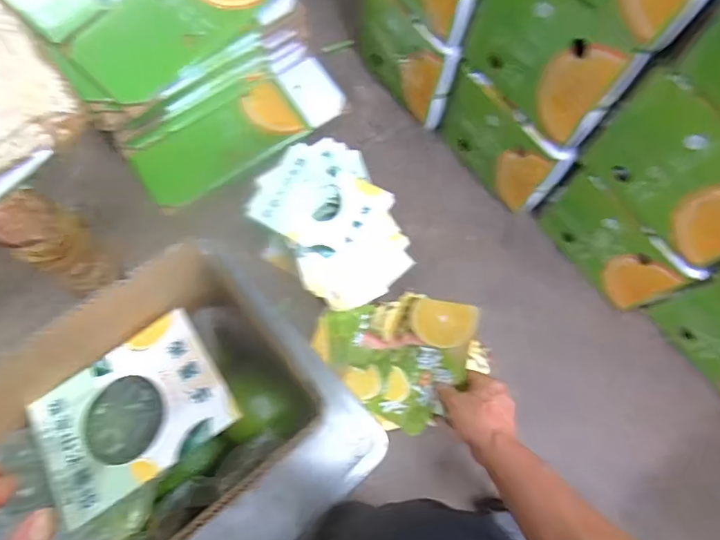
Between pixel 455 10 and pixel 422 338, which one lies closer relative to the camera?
pixel 455 10

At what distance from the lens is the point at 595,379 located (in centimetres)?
67.2

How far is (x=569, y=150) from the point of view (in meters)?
0.58

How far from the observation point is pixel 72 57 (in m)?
0.65

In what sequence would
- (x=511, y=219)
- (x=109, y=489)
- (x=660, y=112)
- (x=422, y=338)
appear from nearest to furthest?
1. (x=109, y=489)
2. (x=660, y=112)
3. (x=422, y=338)
4. (x=511, y=219)

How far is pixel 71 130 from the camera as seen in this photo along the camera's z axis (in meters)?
0.41

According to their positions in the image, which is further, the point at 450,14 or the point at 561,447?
the point at 561,447

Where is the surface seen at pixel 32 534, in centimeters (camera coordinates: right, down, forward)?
(-17.1, 13.8, 24.0)

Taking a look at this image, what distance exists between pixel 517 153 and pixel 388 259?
207 millimetres

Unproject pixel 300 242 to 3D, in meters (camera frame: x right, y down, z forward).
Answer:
(-0.074, -0.032, 0.604)

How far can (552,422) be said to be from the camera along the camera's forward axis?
672 mm

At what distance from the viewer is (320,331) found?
66.4 centimetres

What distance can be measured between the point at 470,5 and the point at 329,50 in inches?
11.69

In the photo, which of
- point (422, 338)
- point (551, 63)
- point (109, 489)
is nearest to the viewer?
point (109, 489)

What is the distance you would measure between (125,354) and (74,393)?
0.159 ft

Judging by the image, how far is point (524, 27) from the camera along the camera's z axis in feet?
1.73

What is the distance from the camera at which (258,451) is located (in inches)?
13.70

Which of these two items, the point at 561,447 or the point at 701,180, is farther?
the point at 561,447

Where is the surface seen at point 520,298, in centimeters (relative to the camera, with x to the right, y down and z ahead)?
(22.4, 4.2, 71.4)

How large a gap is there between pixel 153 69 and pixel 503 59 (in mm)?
446

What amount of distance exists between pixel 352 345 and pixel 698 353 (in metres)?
0.44

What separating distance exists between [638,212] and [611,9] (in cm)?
21.9

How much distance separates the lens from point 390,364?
0.65 meters
